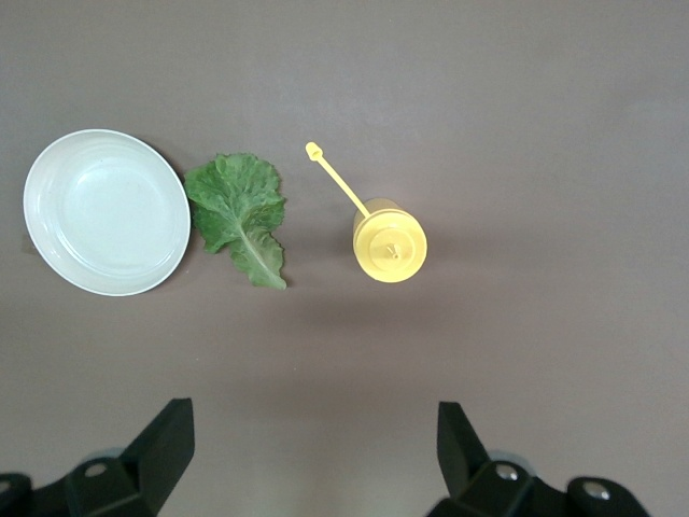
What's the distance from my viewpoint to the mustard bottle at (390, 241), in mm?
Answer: Approximately 347 millimetres.
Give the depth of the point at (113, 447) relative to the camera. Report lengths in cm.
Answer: Approximately 58.7 centimetres.
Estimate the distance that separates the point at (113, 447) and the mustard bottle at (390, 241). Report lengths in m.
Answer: Approximately 0.522 metres.
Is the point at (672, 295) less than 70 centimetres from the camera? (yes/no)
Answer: Yes.
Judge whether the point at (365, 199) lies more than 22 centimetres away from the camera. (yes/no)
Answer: Yes.
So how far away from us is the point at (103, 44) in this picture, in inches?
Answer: Approximately 18.8 inches.
